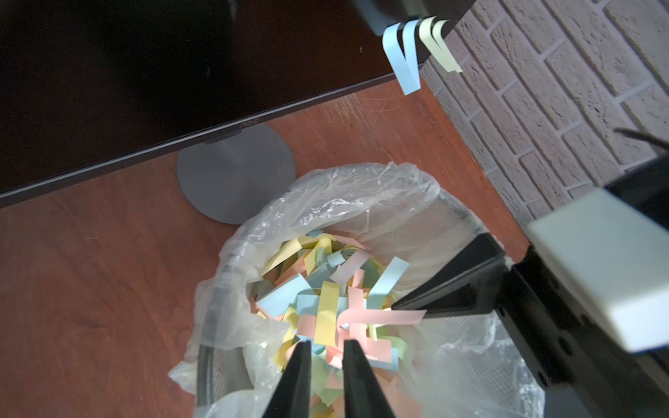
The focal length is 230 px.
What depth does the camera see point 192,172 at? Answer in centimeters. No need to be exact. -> 38 cm
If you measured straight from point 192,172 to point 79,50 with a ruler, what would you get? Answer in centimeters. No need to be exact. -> 27 cm
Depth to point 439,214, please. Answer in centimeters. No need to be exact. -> 21 cm
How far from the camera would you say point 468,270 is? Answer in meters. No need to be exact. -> 0.16 m
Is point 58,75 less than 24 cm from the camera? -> Yes
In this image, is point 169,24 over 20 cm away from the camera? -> No
